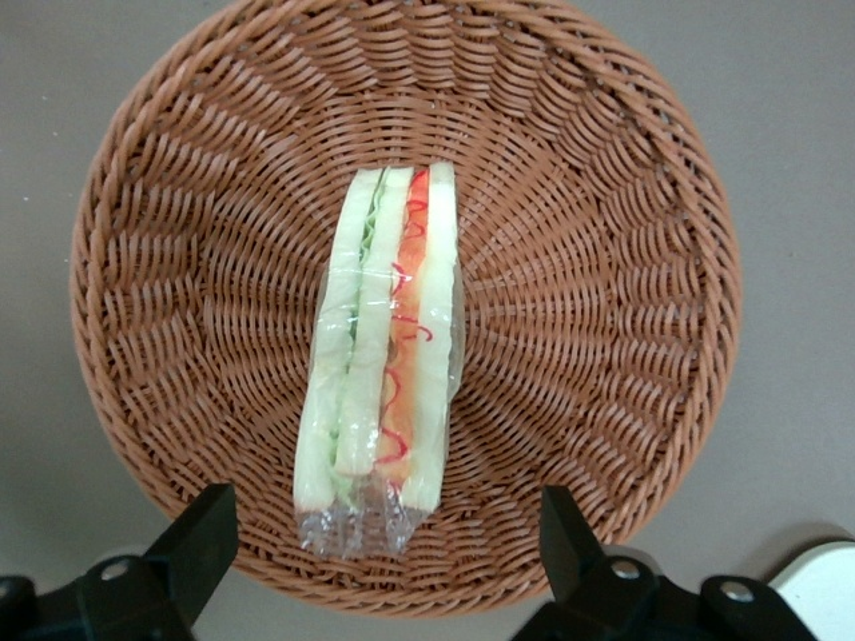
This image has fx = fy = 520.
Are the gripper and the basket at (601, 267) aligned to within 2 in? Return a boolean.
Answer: False
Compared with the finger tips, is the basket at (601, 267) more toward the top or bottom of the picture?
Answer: Top
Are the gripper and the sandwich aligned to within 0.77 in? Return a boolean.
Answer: False
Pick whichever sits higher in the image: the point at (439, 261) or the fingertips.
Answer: The point at (439, 261)
